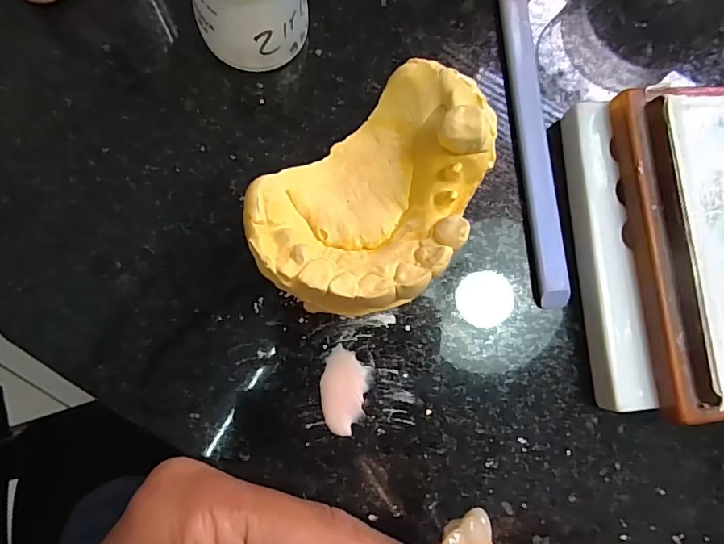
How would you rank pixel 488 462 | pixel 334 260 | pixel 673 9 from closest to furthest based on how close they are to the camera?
1. pixel 334 260
2. pixel 488 462
3. pixel 673 9

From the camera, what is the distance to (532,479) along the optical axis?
139 mm

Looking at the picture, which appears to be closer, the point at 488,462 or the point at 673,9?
the point at 488,462

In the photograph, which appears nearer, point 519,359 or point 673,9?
point 519,359

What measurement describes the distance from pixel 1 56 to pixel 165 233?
7.2cm

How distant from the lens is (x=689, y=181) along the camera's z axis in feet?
0.424

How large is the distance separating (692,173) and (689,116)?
0.017 meters

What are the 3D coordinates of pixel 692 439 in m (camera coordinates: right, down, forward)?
(0.103, 0.052, 0.145)

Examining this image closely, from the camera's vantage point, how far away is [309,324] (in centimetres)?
13.8

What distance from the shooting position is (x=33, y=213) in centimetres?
13.3

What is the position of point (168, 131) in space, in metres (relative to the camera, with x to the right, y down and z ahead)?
(-0.059, -0.043, 0.141)

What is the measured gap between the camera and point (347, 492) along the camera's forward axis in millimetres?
133

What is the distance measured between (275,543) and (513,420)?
2.96 inches

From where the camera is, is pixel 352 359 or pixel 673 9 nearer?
pixel 352 359

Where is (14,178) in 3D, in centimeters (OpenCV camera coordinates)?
(-9.9, -2.7, 13.3)

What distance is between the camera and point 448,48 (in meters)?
0.155

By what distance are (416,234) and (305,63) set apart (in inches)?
2.83

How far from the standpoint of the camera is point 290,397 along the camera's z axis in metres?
0.135

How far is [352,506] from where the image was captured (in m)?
0.133

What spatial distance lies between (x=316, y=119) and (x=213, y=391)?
0.088m

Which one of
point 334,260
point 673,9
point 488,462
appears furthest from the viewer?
point 673,9

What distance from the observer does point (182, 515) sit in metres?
0.113

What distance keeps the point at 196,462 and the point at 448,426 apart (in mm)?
72
